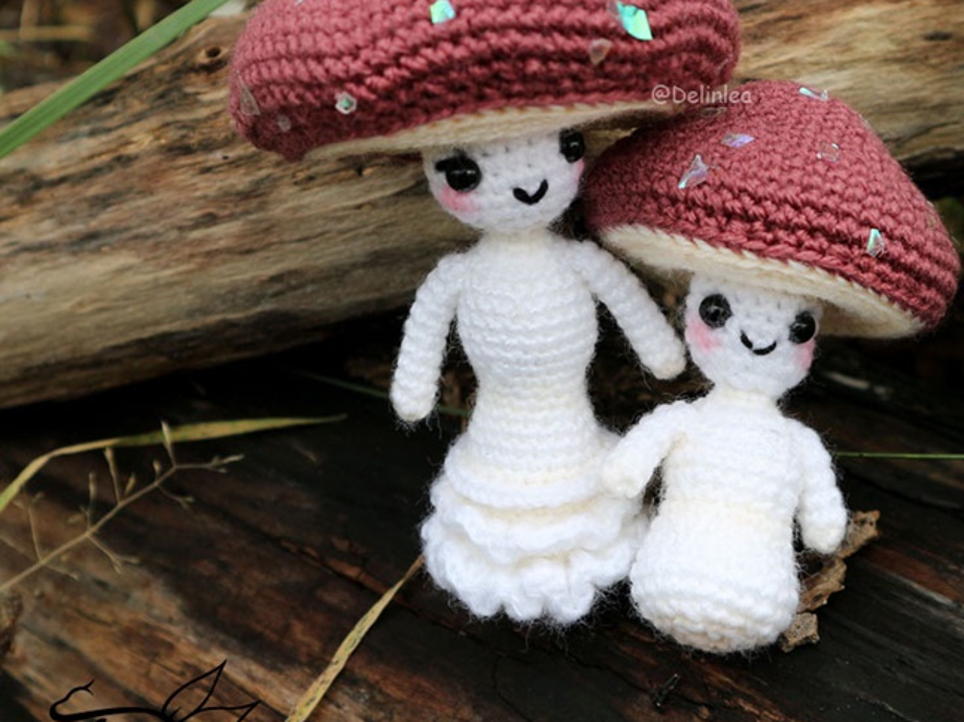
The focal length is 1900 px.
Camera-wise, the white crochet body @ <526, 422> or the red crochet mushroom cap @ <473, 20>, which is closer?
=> red crochet mushroom cap
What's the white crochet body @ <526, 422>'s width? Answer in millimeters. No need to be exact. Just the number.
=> 51
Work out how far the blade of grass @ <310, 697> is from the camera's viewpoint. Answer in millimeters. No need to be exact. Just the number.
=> 351
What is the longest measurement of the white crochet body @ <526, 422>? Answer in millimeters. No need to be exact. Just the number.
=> 82
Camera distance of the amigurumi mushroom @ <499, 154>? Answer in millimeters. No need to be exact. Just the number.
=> 328
